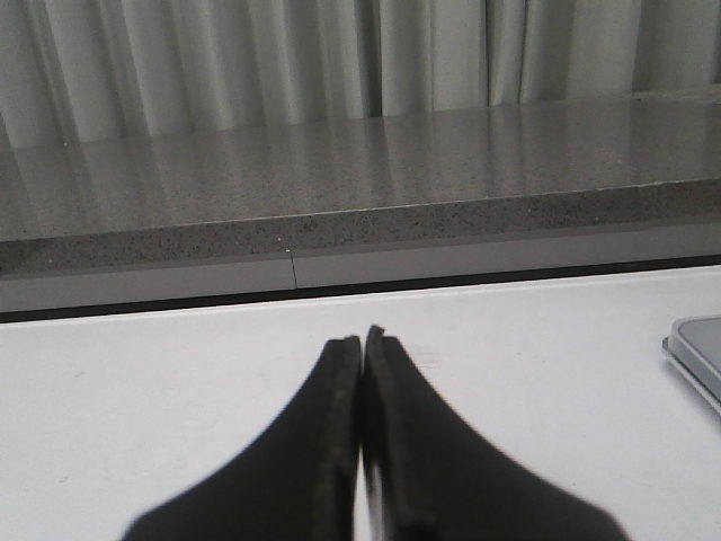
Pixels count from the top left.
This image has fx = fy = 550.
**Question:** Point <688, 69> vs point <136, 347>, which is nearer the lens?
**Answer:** point <136, 347>

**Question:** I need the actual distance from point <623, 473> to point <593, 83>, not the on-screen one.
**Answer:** 98.3 cm

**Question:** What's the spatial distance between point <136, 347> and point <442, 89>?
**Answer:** 81.4 cm

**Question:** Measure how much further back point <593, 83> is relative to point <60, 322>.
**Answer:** 54.1 cm

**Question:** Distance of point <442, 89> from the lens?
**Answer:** 112.4 cm

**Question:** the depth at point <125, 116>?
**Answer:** 118.1 cm

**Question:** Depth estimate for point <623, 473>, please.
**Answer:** 33.8 cm

